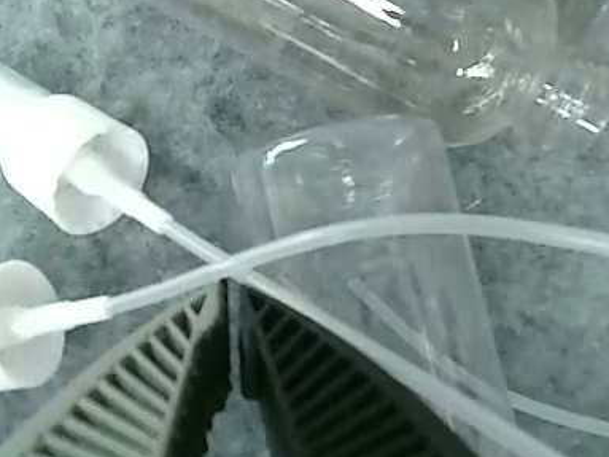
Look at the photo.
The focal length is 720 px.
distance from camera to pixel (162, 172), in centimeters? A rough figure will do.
17 centimeters
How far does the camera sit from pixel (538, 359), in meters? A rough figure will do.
0.16 meters
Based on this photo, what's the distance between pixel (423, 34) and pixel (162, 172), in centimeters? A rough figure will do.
7 centimeters
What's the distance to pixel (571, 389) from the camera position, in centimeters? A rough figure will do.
15 centimeters
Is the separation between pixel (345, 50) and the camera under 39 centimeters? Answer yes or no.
Yes
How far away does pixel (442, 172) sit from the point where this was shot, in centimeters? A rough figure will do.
15 centimeters
